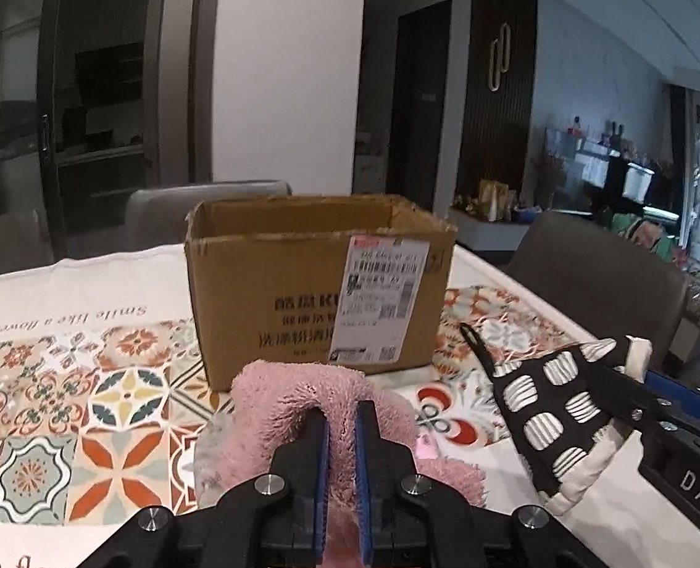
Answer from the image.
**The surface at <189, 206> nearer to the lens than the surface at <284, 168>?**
yes

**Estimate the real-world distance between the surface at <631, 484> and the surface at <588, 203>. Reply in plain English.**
It's about 3.65 meters.

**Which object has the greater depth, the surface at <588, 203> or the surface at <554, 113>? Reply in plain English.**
It would be the surface at <588, 203>.

